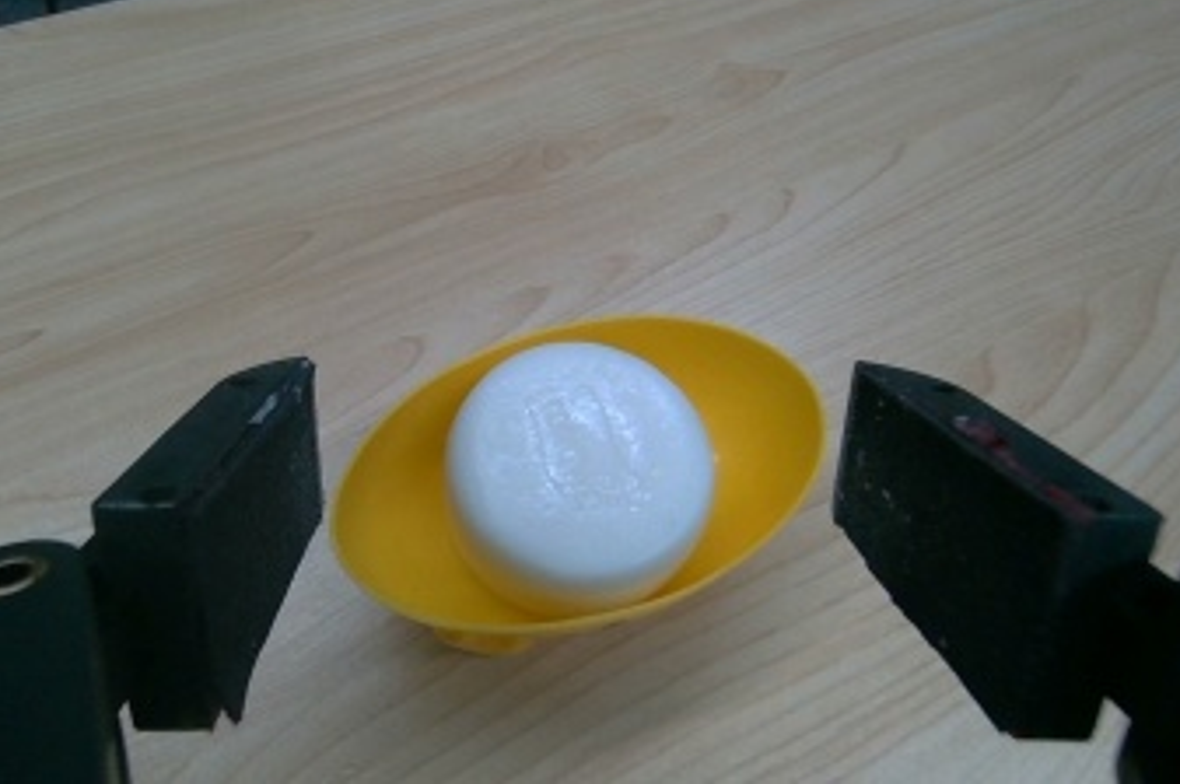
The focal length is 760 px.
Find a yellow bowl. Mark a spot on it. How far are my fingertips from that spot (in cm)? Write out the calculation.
Where the fingertips would meet: pixel (569, 415), depth ≈ 11.4 cm
Yellow bowl: pixel (744, 383), depth ≈ 20.8 cm
Forward = object depth - fingertip depth = 20.8 - 11.4 = 9.4 cm
Right of the fingertips ≈ 5.6 cm
Down from the fingertips ≈ -0.2 cm
Distance = √(forward² + right² + down²) = √(9.4² + 5.6² + (-0.2)²) = 10.9 cm
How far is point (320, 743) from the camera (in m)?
0.20
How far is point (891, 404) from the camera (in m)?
0.09
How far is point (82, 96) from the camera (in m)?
0.32
